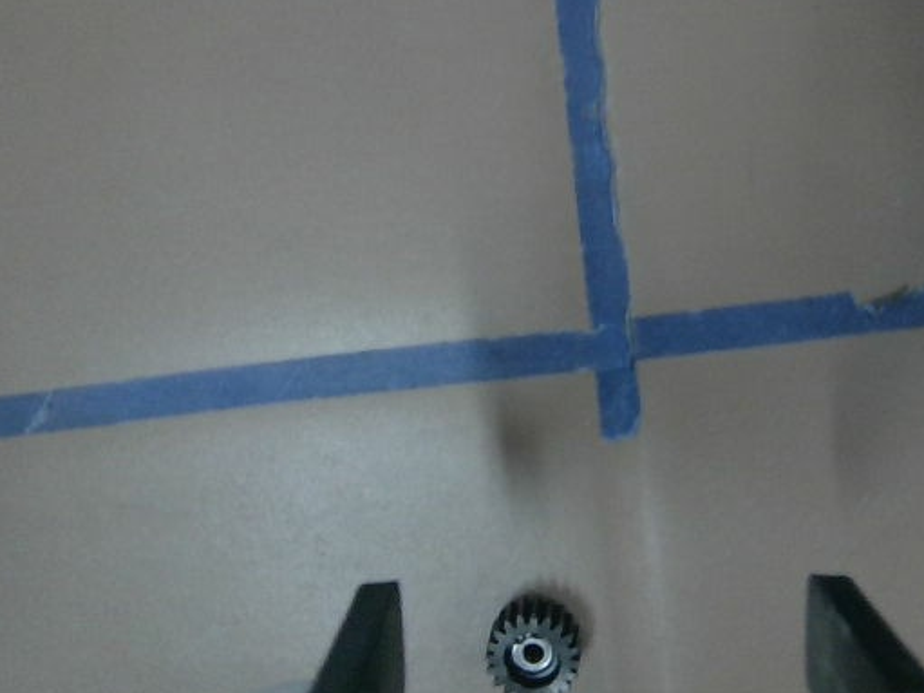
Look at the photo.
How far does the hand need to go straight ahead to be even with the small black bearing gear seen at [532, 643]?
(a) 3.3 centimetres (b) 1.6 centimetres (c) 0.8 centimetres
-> (a) 3.3 centimetres
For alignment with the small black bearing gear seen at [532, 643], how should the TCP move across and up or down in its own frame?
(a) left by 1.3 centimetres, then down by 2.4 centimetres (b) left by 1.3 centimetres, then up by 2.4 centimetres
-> (a) left by 1.3 centimetres, then down by 2.4 centimetres
